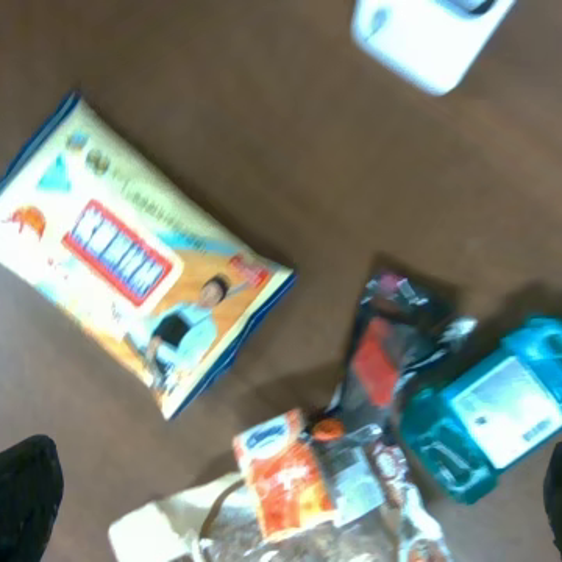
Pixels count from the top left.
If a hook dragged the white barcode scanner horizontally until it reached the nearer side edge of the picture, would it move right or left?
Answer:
Right
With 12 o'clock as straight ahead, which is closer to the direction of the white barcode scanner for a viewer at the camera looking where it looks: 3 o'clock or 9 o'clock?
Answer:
3 o'clock
